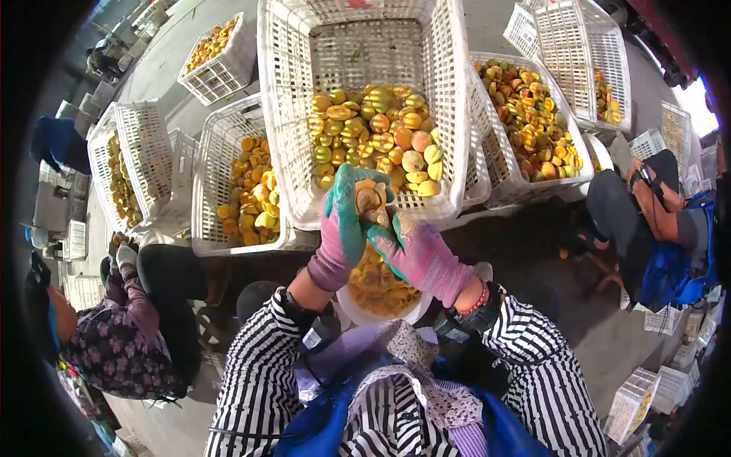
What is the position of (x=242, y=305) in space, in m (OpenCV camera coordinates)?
(-0.235, 0.132, 0.351)

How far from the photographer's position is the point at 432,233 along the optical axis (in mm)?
274

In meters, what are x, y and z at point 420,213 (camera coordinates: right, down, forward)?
(0.090, -0.034, 0.467)

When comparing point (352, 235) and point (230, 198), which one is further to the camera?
point (230, 198)

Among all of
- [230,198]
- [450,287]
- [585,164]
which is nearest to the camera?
[450,287]

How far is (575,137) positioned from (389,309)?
0.868 meters

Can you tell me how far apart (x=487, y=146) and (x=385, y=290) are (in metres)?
0.563

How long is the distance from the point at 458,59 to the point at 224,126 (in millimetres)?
843

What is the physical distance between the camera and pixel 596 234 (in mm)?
661

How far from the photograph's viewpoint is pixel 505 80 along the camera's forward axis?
61.5cm

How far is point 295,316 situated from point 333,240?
110 mm

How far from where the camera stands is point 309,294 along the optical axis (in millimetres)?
276

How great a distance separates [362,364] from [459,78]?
1.804 feet

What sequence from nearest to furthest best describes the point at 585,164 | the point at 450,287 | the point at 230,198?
the point at 450,287 → the point at 585,164 → the point at 230,198

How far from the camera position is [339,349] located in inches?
15.53

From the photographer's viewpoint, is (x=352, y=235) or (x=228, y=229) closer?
(x=352, y=235)

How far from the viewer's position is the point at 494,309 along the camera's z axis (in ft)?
0.806

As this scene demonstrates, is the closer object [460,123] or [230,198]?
[460,123]

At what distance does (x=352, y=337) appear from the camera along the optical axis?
0.419m

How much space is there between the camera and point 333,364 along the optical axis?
375 millimetres

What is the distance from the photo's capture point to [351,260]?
27.4 cm

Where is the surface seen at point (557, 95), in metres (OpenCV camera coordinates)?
(0.678, -0.506, 0.567)

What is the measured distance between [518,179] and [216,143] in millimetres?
1016
